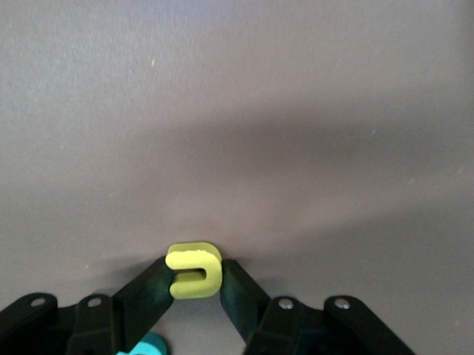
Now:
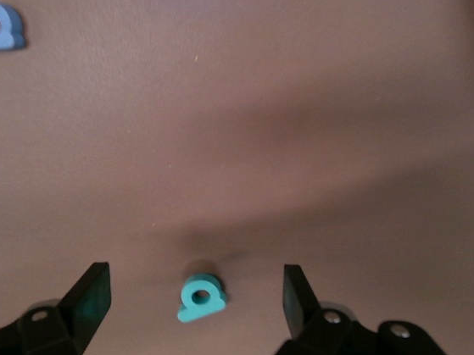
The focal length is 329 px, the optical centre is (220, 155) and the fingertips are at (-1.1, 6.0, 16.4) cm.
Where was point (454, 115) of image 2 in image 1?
[459, 155]
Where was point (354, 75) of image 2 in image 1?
[348, 99]
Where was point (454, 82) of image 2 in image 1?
[461, 117]
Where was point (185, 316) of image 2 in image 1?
out of view
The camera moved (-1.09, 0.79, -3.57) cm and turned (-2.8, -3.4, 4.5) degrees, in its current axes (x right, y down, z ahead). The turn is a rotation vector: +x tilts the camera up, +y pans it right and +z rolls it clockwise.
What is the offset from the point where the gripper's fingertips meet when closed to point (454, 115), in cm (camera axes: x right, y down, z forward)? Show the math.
Match in image 1: (459, 155)
Lens distortion: small
Without the rotation = (459, 155) rotated by (2.8, 3.4, -4.5) degrees = (489, 118)
Parallax in x = 489 - 454 = 35 px
Pixels from centre = 489 - 220 = 269 px
Depth = (focal length · move right - pixels from centre · move ahead) / parallax = (329 · (-1.09) - 269 · (-3.57)) / 35 = (-358.61 - (-960.33)) / 35 = 601.72 / 35 = 17.2 cm
Right of the camera = (x - centre x) · depth / focal length = (454 - 220) · 17.2 / 329 = 12.2 cm
Down from the camera = (y - centre y) · depth / focal length = (115 - 155) · 17.2 / 329 = -2.1 cm
From the fingertips = (right, down, depth) - fingertips = (12.2, -2.1, 17.2) - (-1.1, 6.0, 16.4) = (13.3, -8.1, 0.8) cm
Between the fingers? no
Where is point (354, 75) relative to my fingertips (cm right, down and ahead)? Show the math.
Match in image 1: (348, 99)
Lens distortion: small, but the point shifts too little to triangulate reliably
Estimated depth ≈ 16.9 cm
Right of the camera = (x - centre x) · depth / focal length = (354 - 220) · 16.9 / 329 = 6.9 cm
Down from the camera = (y - centre y) · depth / focal length = (75 - 155) · 16.9 / 329 = -4.1 cm
From the fingertips = (right, down, depth) - fingertips = (6.9, -4.1, 16.9) - (-1.1, 6.0, 16.4) = (8.0, -10.1, 0.5) cm
Between the fingers? no
